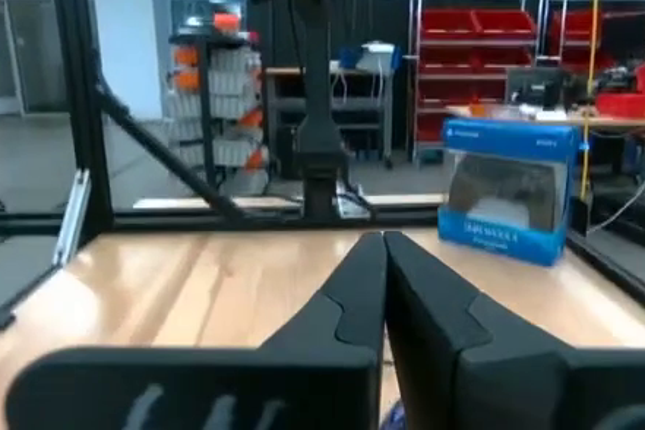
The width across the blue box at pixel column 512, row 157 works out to 16 cm.
